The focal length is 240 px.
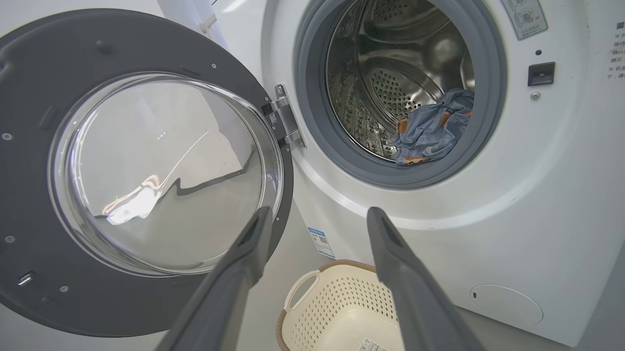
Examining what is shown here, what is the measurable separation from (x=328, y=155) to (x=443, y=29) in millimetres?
346

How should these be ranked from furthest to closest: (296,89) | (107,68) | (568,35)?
(296,89) → (107,68) → (568,35)

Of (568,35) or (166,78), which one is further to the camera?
(166,78)

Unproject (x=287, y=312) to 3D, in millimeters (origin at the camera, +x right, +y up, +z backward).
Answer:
(-47, -256, -442)

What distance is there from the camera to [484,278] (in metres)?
0.370

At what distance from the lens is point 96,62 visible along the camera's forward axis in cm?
25.0

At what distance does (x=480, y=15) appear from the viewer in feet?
0.732

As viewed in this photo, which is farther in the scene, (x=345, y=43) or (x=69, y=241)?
(x=345, y=43)

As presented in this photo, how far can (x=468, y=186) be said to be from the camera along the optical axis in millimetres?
329

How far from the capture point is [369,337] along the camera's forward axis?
0.475m

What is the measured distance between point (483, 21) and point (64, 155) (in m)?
0.445

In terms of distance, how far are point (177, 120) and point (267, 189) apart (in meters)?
0.195

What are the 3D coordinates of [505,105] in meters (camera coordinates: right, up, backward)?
(0.209, 0.077, -0.253)

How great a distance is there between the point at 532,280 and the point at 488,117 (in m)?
0.243

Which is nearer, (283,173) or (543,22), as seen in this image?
(543,22)

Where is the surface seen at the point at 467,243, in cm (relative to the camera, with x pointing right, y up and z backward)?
(23.5, -10.4, -35.9)

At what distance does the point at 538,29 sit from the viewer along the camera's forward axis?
0.203 metres

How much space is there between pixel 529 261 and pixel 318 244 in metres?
0.470

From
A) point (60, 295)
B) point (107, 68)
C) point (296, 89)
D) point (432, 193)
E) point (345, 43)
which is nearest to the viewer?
point (60, 295)

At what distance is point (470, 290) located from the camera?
1.317 feet

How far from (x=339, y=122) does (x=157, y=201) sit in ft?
1.121

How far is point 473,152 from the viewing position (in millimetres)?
297

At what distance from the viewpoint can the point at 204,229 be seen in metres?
0.373
